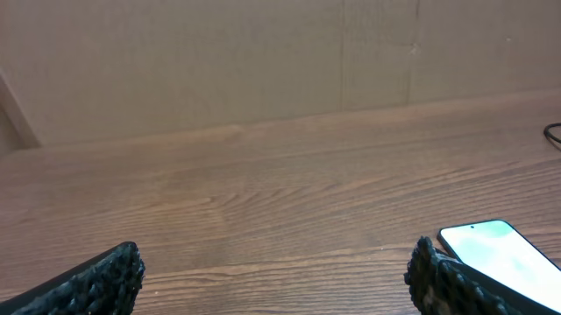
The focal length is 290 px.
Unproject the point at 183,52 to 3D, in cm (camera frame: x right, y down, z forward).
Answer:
(-18.3, -19.9, 53.2)

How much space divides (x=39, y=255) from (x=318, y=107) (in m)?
0.506

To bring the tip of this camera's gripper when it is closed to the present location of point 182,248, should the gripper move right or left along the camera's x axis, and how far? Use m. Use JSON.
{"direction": "left", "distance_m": 0.112}

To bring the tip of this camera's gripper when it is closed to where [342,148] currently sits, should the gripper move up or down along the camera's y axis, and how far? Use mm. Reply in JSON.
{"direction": "up", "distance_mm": 50}

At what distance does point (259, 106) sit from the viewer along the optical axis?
1.945ft

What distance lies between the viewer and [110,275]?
0.079 metres

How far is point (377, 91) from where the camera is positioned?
1.947 feet

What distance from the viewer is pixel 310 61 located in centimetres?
55.5

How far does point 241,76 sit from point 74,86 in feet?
1.069

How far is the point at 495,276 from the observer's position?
249 mm

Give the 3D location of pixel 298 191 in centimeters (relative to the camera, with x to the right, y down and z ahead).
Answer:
(2.4, 4.6, 39.6)

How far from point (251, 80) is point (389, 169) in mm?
314

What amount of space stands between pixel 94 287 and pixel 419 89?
2.132 ft

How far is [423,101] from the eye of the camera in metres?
0.610

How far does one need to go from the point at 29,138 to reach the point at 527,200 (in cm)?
87.1

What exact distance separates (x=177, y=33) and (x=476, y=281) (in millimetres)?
567

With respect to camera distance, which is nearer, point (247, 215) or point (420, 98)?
point (247, 215)

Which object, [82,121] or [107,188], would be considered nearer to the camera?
[107,188]

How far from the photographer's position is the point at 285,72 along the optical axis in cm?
56.2

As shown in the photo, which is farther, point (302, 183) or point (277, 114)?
point (277, 114)

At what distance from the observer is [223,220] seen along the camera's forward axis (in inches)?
14.19

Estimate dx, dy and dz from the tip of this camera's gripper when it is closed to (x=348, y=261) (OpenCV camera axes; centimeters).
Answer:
(6.9, 7.2, 19.4)

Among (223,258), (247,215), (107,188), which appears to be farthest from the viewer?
(107,188)

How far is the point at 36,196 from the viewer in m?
0.454

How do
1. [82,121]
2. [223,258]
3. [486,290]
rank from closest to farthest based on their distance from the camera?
[486,290] → [223,258] → [82,121]

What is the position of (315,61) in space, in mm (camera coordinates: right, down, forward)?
(66, -189, 556)

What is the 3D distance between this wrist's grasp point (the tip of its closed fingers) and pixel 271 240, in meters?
0.237
